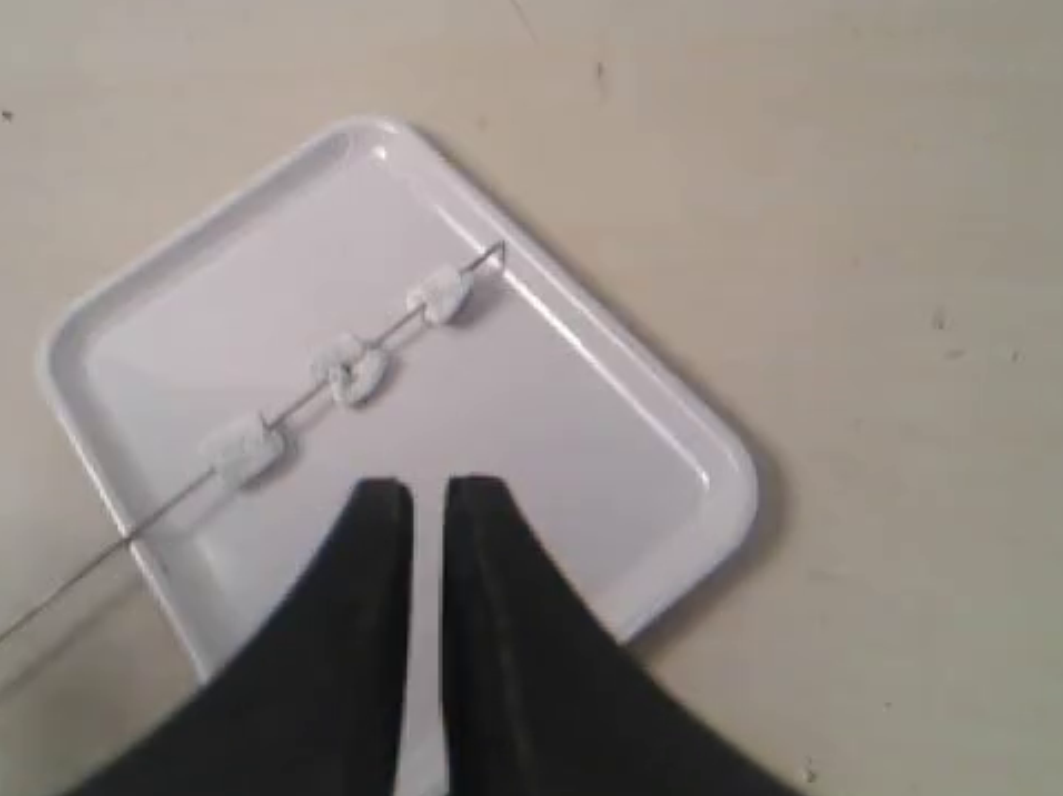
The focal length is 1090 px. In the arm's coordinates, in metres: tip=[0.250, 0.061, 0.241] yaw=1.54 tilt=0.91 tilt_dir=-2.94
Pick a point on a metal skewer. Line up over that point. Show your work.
Metal skewer: pixel (159, 512)
Where the gripper would land: (659, 777)
Gap right in the image ≈ -0.182 m
Gap up in the image ≈ 0.095 m
Image right, in the arm's axes = (cos(yaw), sin(yaw)) = (cos(1.54), sin(1.54)) = (0.031, 1.000)
Image up, in the arm's axes = (-sin(yaw), cos(yaw)) = (-1.000, 0.031)
Move = gap right × image right + gap up × image up = -0.182 × (0.031, 1.000) + 0.095 × (-1.000, 0.031) = (-0.101, -0.179) m
New position = tip + move = (0.250, 0.061) + (-0.101, -0.179) = (0.149, -0.118) m
Length of the move = √((-0.101)² + (-0.179)²) = 0.206 m
Lined up before the move (within 0.02 m)? 0.206 ≥ 0.02, so no
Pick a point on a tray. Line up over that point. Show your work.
Tray: pixel (539, 394)
Where the gripper would land: (659, 777)
Gap right in the image ≈ -0.033 m
Gap up in the image ≈ 0.131 m
Image right, in the arm's axes = (cos(yaw), sin(yaw)) = (cos(1.54), sin(1.54)) = (0.031, 1.000)
Image up, in the arm's axes = (-sin(yaw), cos(yaw)) = (-1.000, 0.031)
Move = gap right × image right + gap up × image up = -0.033 × (0.031, 1.000) + 0.131 × (-1.000, 0.031) = (-0.132, -0.029) m
New position = tip + move = (0.250, 0.061) + (-0.132, -0.029) = (0.118, 0.032) m
Length of the move = √((-0.132)² + (-0.029)²) = 0.135 m
Lined up before the move (within 0.02 m)? 0.135 ≥ 0.02, so no
